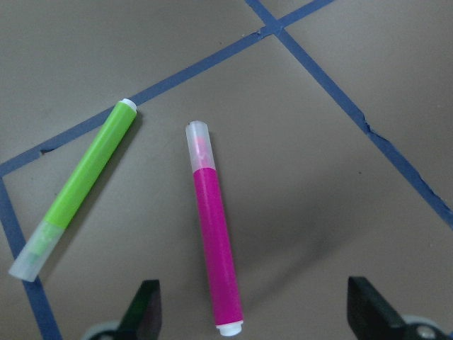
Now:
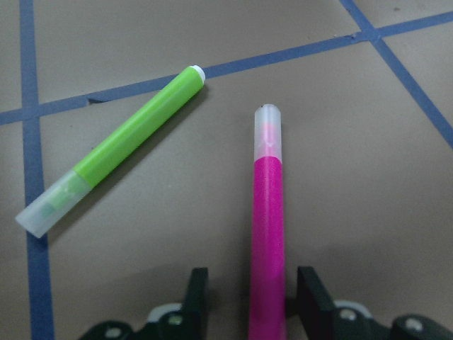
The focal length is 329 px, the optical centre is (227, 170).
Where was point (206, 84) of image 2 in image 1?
[139, 111]
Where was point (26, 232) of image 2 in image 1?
[21, 280]
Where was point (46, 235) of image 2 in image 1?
[38, 277]
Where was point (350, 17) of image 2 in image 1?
[254, 13]
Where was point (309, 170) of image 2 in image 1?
[240, 167]
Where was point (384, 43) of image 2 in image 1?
[287, 33]
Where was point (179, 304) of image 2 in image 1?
on the gripper
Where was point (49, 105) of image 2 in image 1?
[8, 164]
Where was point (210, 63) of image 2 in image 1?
[138, 89]
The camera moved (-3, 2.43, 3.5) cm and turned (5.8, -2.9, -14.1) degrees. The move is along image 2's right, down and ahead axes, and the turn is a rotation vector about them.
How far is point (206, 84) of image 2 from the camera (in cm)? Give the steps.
Same point in image 1: (139, 111)
Lens distortion: small
Corrected for the turn = (139, 111) rotated by (-5.8, 2.9, 14.1) degrees = (170, 128)
Shift in y = 128 - 84 = 44 px
Pixels from centre = 128 - 170 = -42 px
Depth = (focal length * move down - pixels from centre * move ahead) / shift = (329 * 2.43 - (-42) * 3.5) / 44 = (799.47 - (-147)) / 44 = 946.47 / 44 = 21.5 cm
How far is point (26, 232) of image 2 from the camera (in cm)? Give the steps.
Same point in image 1: (21, 280)
Lens distortion: small
Corrected for the turn = (21, 280) rotated by (-5.8, 2.9, 14.1) degrees = (13, 261)
Shift in y = 261 - 232 = 29 px
Pixels from centre = 261 - 170 = 91 px
Depth = (focal length * move down - pixels from centre * move ahead) / shift = (329 * 2.43 - 91 * 3.5) / 29 = (799.47 - 318.5) / 29 = 480.97 / 29 = 16.6 cm
